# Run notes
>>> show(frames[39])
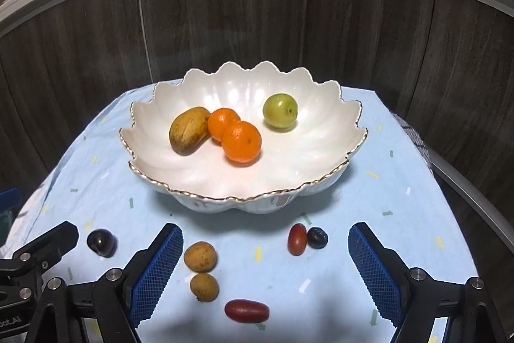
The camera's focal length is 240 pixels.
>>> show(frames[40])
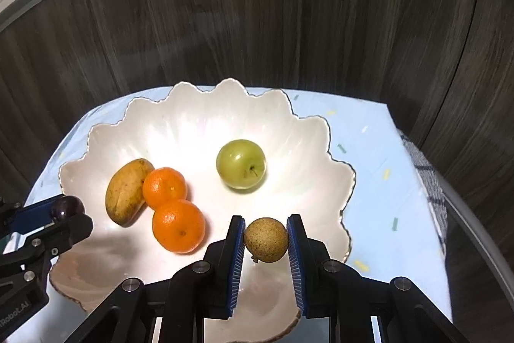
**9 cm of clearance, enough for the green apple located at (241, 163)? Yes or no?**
yes

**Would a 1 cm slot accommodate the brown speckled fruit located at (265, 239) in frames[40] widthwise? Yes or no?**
no

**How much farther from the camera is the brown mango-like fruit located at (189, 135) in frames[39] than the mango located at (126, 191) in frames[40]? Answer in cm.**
7.5

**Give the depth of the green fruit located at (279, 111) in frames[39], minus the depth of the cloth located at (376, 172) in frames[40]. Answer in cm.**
5.3

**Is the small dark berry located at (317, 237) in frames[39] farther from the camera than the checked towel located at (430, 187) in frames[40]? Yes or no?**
no

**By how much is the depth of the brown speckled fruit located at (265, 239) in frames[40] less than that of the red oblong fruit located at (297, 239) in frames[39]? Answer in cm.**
9.5

